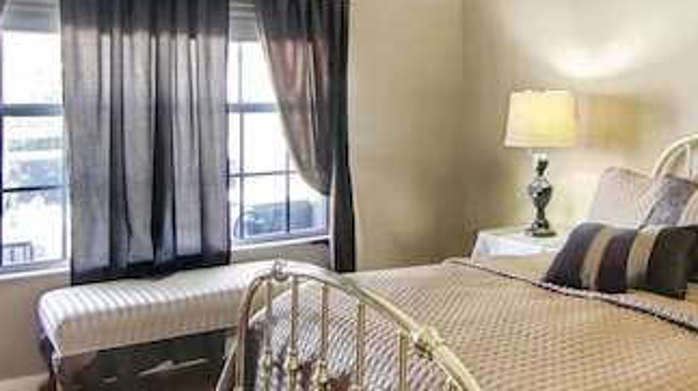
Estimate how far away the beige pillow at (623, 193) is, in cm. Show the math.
Edges: (634, 170), (615, 226)
Physical size ≈ 25.0 cm
Apparent size = sqrt((634 - 615)^2 + (226 - 170)^2) = 59 px
Focal length ≈ 740 px
Depth = focal length * physical size / apparent size = 740 * 25.0 / 59 = 313.6 cm
